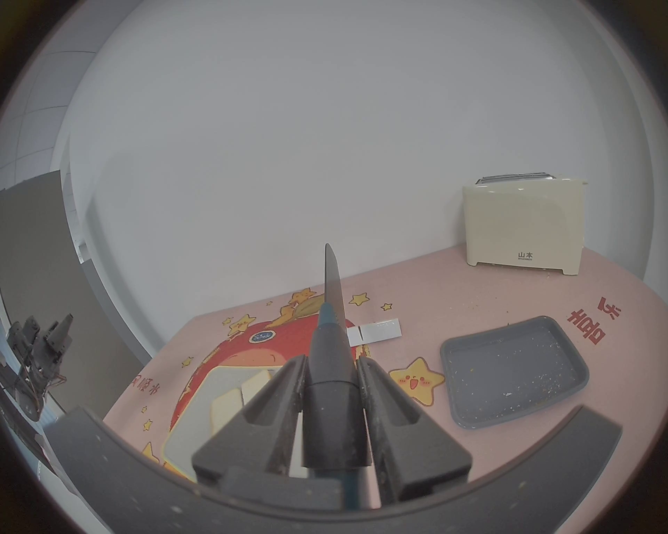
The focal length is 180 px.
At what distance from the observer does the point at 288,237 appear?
17.21 inches

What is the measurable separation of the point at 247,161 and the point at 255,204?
4.26 inches

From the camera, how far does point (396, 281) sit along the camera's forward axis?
1.205 ft

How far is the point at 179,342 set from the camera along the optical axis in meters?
0.420

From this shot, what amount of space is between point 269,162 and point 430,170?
369mm

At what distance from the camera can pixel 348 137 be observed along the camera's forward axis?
0.339 metres

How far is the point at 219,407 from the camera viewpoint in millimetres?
188

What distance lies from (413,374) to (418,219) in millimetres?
338

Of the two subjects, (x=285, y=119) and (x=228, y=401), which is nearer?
(x=228, y=401)

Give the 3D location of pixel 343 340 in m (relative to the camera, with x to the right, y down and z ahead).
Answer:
(0.005, 0.038, 0.091)

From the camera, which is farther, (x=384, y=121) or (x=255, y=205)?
(x=255, y=205)

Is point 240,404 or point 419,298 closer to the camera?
point 240,404

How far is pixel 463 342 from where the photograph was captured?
179 millimetres

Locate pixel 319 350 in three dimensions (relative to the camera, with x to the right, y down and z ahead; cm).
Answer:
(-0.7, 4.0, 8.3)

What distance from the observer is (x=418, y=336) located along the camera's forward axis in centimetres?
22.6

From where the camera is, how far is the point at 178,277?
1.695ft

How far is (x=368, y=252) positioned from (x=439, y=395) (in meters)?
0.337
